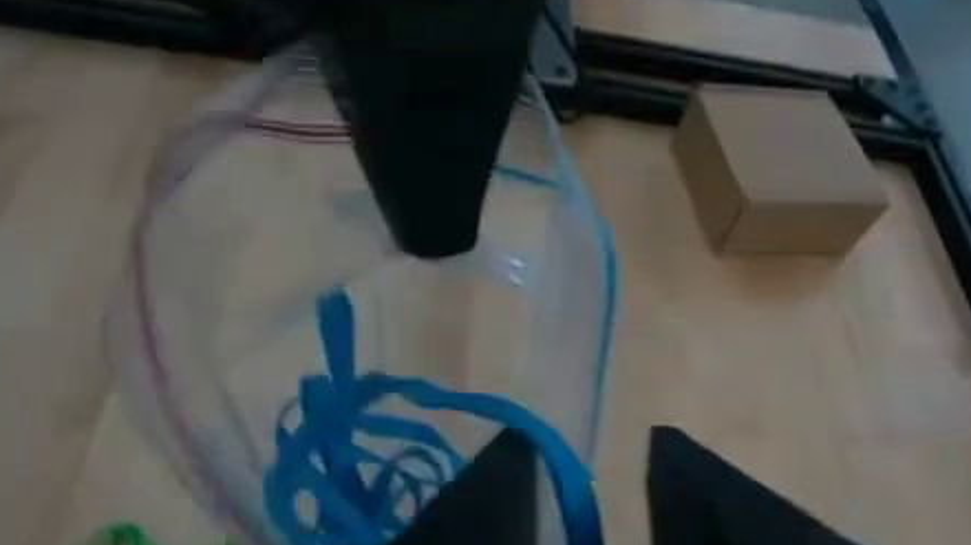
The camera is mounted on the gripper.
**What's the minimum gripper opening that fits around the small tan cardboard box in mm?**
Roughly 123 mm

